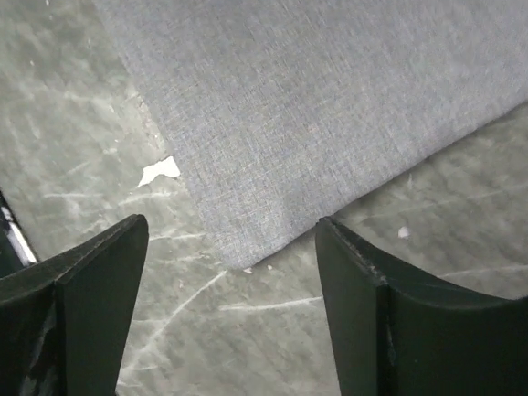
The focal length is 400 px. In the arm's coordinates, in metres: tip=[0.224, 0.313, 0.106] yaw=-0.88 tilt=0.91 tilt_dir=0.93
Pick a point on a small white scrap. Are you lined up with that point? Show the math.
Small white scrap: pixel (165, 167)
Going straight down, the gripper lands at: (281, 207)
Gap right in the image ~ -0.079 m
Gap up in the image ~ 0.024 m
Image right, in the arm's axes = (cos(yaw), sin(yaw)) = (cos(-0.88), sin(-0.88)) = (0.637, -0.771)
Image up, in the arm's axes = (-sin(yaw), cos(yaw)) = (0.771, 0.637)
Move = gap right * image right + gap up * image up = -0.079 * (0.637, -0.771) + 0.024 * (0.771, 0.637) = (-0.032, 0.076) m
Goal = tip + move = (0.224, 0.313) + (-0.032, 0.076) = (0.192, 0.389) m
Length of the move = sqrt((-0.032)**2 + 0.076**2) = 0.082 m
Lined up (within 0.02 m)? 0.082 >= 0.02, so no
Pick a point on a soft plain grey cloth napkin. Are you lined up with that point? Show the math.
Soft plain grey cloth napkin: pixel (318, 66)
Going straight down, the gripper lands at: (281, 207)
Gap right in the image ~ 0.021 m
Gap up in the image ~ 0.081 m
Image right, in the arm's axes = (cos(yaw), sin(yaw)) = (cos(-0.88), sin(-0.88)) = (0.637, -0.771)
Image up, in the arm's axes = (-sin(yaw), cos(yaw)) = (0.771, 0.637)
Move = gap right * image right + gap up * image up = 0.021 * (0.637, -0.771) + 0.081 * (0.771, 0.637) = (0.076, 0.035) m
Goal = tip + move = (0.224, 0.313) + (0.076, 0.035) = (0.300, 0.348) m
Length of the move = sqrt(0.076**2 + 0.035**2) = 0.084 m
Lined up (within 0.02 m)? 0.084 >= 0.02, so no
